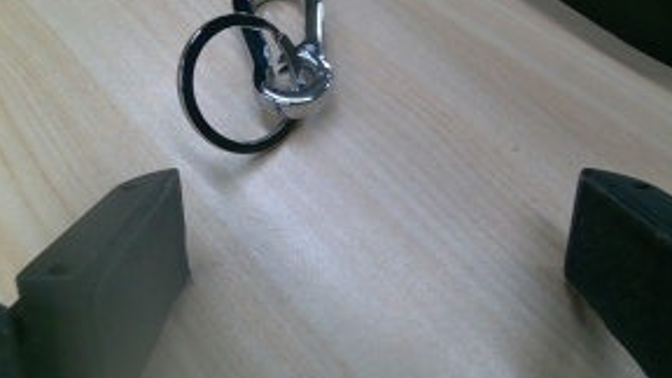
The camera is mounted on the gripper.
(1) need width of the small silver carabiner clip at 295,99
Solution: 29 millimeters, roughly.
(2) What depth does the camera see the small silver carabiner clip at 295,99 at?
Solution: Looks like 116 millimeters.
